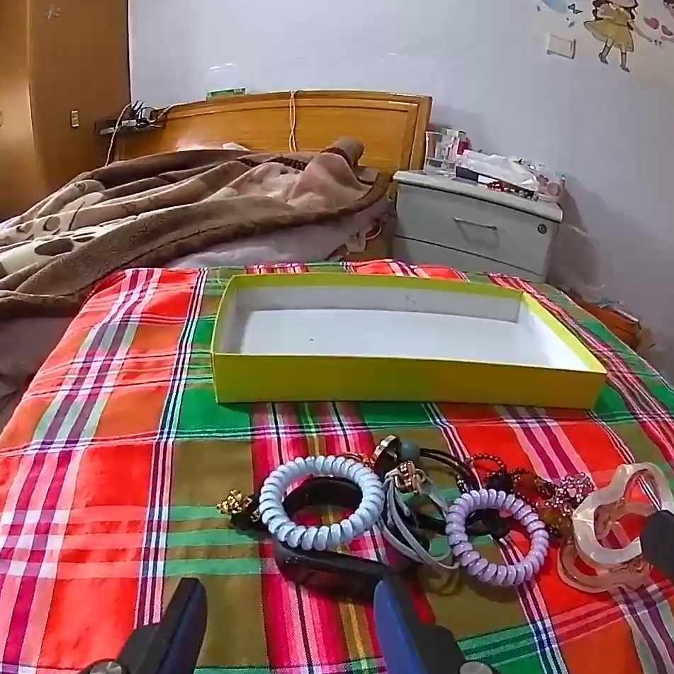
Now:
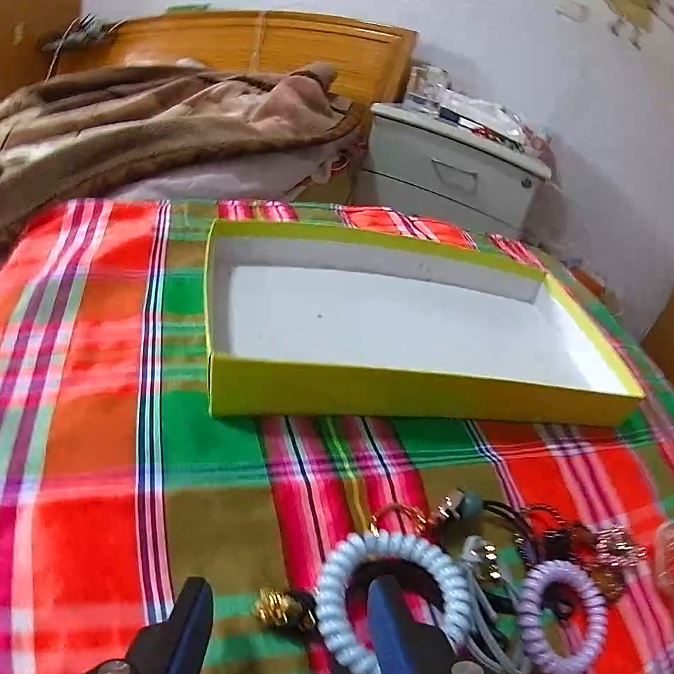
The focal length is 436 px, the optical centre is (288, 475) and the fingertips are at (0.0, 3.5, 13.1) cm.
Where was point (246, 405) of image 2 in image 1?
[244, 394]
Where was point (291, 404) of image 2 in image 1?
[275, 390]
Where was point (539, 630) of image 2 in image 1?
[462, 535]
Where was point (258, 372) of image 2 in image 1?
[246, 364]
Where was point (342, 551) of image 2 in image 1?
[287, 466]
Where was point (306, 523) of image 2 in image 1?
[273, 462]
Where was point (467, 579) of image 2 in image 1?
[387, 487]
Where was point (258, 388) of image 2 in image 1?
[250, 377]
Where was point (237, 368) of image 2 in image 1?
[232, 361]
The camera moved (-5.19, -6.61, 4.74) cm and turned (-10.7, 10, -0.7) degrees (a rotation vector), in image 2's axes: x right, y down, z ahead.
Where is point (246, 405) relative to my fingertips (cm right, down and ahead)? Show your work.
Match in image 1: (244, 394)
Lens distortion: small
With the camera's turn undone = (244, 394) rotated by (10.7, -10, 0.7) degrees = (162, 300)
Parallax in y = 300 - 405 = -105 px
Pixels from centre = 300 - 475 = -175 px
Depth = (focal length * move down - pixels from centre * move ahead) / parallax = (436 * (-6.61) - (-175) * 4.74) / (-105) = (-2881.96 - (-829.5)) / (-105) = -2052.46 / (-105) = 19.5 cm
Right of the camera = (x - centre x) * depth / focal length = (246 - 288) * 19.5 / 436 = -1.9 cm
Down from the camera = (y - centre y) * depth / focal length = (405 - 475) * 19.5 / 436 = -3.1 cm
From the fingertips = (right, down, depth) - fingertips = (-1.9, -3.1, 19.5) - (0.0, 3.5, 13.1) = (-1.9, -6.6, 6.4) cm
Would closing now pinch that exact spot? no
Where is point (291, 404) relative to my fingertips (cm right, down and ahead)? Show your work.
Match in image 1: (275, 390)
Lens distortion: small
With the camera's turn undone = (275, 390) rotated by (10.7, -10, 0.7) degrees = (196, 297)
Parallax in y = 297 - 404 = -107 px
Pixels from centre = 297 - 475 = -178 px
Depth = (focal length * move down - pixels from centre * move ahead) / parallax = (436 * (-6.61) - (-178) * 4.74) / (-107) = (-2881.96 - (-843.72)) / (-107) = -2038.24 / (-107) = 19.0 cm
Right of the camera = (x - centre x) * depth / focal length = (291 - 288) * 19.0 / 436 = 0.1 cm
Down from the camera = (y - centre y) * depth / focal length = (404 - 475) * 19.0 / 436 = -3.1 cm
From the fingertips = (right, down, depth) - fingertips = (0.1, -3.1, 19.0) - (0.0, 3.5, 13.1) = (0.1, -6.6, 5.9) cm
Would closing now pinch that exact spot? no
